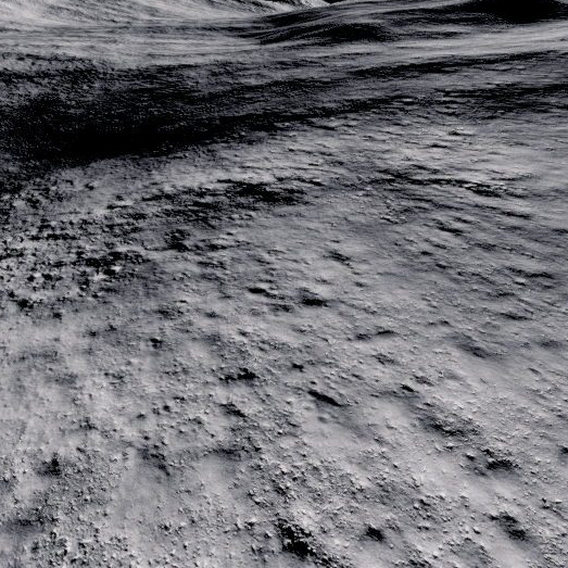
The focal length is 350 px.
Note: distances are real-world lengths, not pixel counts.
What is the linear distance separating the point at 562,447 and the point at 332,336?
218 inches

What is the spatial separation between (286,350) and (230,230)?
31.1 feet

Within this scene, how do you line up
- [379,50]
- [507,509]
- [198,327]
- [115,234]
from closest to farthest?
[507,509] → [198,327] → [115,234] → [379,50]

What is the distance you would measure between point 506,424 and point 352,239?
30.4 ft

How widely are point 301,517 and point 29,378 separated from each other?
9345mm

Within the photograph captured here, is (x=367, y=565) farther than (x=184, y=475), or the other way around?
(x=184, y=475)

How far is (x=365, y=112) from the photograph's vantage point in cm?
3323

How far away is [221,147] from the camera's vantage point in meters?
32.4

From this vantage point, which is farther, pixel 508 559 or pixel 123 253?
pixel 123 253

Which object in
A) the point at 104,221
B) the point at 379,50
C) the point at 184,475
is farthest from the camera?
the point at 379,50

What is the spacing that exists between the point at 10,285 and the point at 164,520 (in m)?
16.1

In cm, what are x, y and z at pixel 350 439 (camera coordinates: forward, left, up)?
(760, -143, -333)

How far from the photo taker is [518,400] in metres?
7.79

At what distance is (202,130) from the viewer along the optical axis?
37669mm

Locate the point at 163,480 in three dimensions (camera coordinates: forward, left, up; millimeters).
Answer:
(7413, 2506, -4078)

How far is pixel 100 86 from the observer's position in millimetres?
58939

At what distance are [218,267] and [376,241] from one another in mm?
6794

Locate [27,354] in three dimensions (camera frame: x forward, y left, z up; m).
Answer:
(11.97, 8.68, -2.37)

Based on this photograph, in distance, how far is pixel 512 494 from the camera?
248 inches

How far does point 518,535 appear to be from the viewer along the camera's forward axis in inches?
228

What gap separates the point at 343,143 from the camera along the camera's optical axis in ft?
88.0

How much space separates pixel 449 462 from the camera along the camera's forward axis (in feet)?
22.6

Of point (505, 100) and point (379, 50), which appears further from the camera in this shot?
point (379, 50)
